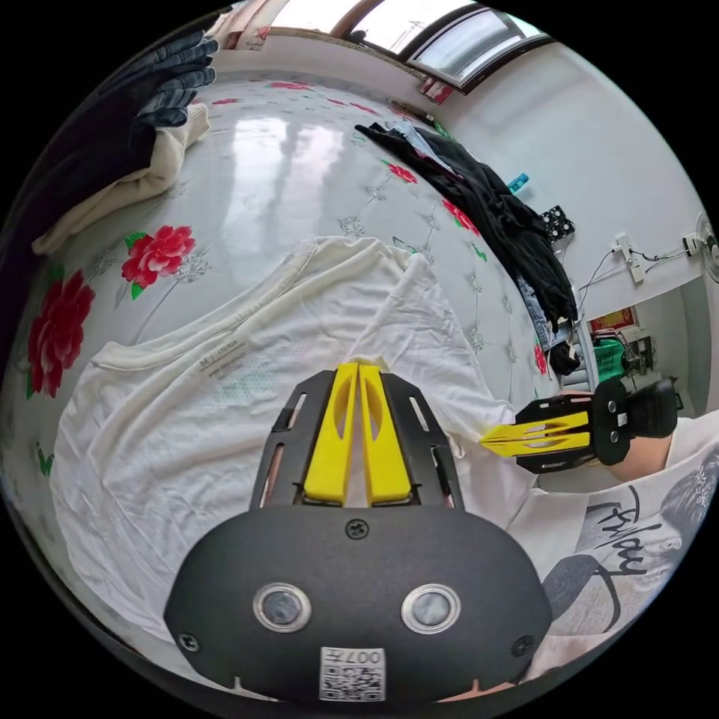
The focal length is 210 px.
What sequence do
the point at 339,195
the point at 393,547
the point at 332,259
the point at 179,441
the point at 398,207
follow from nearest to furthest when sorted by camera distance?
the point at 393,547 < the point at 179,441 < the point at 332,259 < the point at 339,195 < the point at 398,207

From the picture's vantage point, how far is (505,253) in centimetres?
54.5

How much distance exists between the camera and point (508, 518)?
0.31 meters

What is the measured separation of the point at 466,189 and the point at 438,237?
39.3 cm

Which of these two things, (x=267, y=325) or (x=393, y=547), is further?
(x=267, y=325)

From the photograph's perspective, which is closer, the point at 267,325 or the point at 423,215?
the point at 267,325

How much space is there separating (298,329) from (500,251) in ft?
2.32

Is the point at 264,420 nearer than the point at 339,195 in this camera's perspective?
Yes

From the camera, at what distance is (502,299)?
47.7 centimetres

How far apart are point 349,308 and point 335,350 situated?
0.06 meters

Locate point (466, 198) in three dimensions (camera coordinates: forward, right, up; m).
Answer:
(0.519, 0.350, 0.557)

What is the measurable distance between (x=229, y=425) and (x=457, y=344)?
323mm

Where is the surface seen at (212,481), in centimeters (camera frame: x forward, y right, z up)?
(15.3, -14.4, -11.1)

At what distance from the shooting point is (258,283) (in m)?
0.22

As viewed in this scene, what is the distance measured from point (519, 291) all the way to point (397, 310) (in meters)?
0.59

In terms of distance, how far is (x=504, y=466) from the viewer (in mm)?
320

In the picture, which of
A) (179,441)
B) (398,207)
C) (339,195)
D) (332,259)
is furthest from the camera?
(398,207)

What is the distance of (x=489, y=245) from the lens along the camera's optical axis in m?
0.55

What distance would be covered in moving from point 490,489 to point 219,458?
1.345 ft

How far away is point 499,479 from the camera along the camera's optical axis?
31.0 cm

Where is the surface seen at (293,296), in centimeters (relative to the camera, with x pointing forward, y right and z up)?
(22.8, -7.9, 8.0)

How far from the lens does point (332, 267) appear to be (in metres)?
0.25

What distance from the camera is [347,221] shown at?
0.30m
